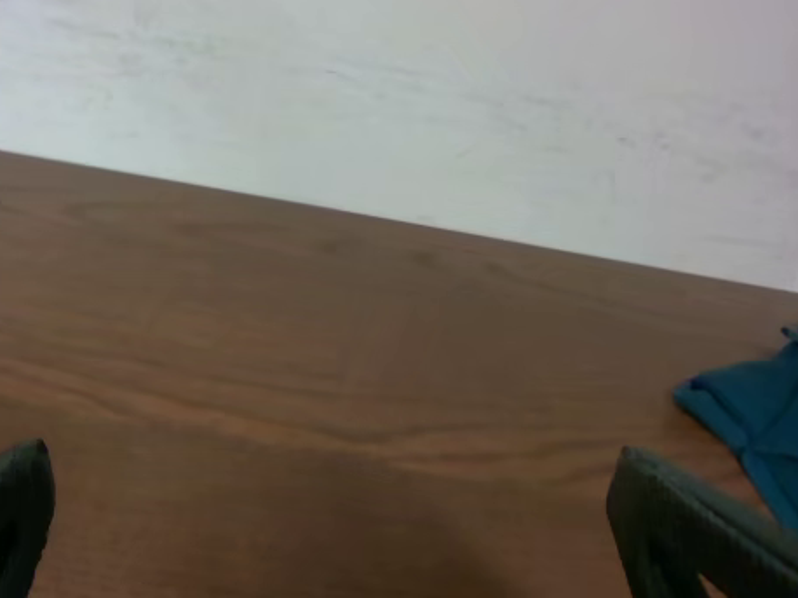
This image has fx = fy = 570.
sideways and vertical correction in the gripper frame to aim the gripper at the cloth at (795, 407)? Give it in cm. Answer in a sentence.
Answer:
The in-plane displacement from the gripper axis to the cloth at (795, 407) amounts to 31.7 cm right and 16.7 cm down.
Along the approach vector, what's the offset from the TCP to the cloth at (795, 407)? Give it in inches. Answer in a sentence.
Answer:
Only counting the approach direction, the cloth at (795, 407) is forward of the fingertip plane by 9.6 in.
